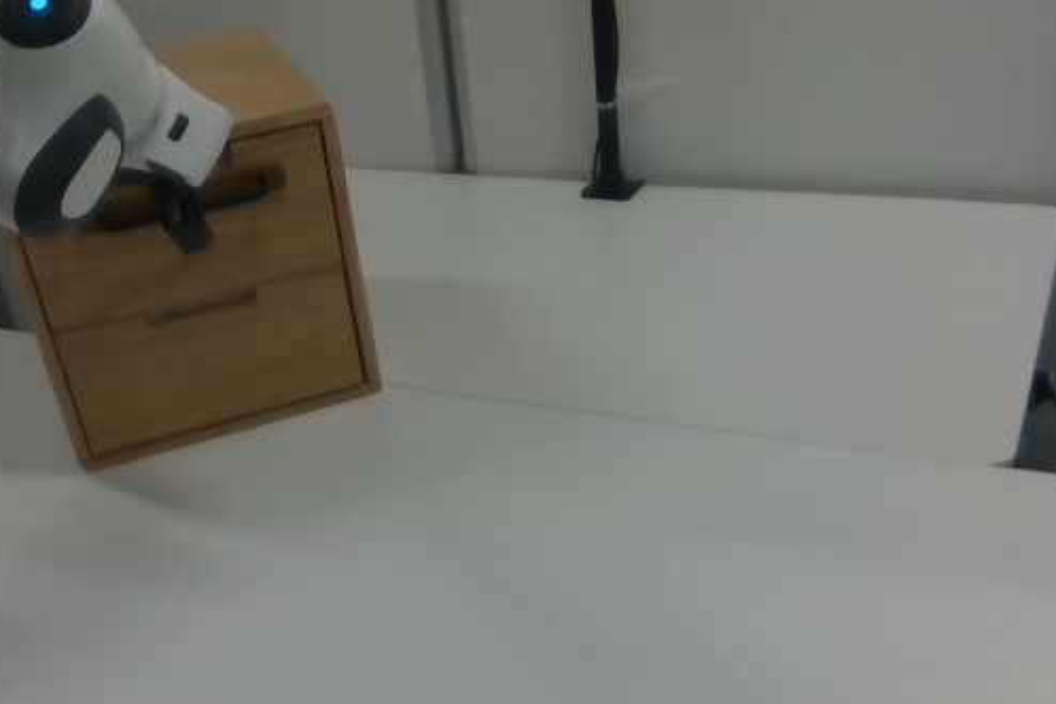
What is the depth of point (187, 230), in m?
1.12
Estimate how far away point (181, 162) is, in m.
1.00
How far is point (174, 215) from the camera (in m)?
1.10
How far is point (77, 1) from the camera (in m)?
0.87
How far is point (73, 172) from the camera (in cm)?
90.6
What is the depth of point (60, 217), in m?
0.93
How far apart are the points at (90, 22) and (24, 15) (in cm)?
4.4
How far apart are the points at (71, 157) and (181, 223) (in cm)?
20.8
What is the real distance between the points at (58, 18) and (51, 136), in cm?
7.9
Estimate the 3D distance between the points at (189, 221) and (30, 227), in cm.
20.2
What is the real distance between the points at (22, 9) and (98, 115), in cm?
8.4
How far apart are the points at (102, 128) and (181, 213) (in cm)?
18.7
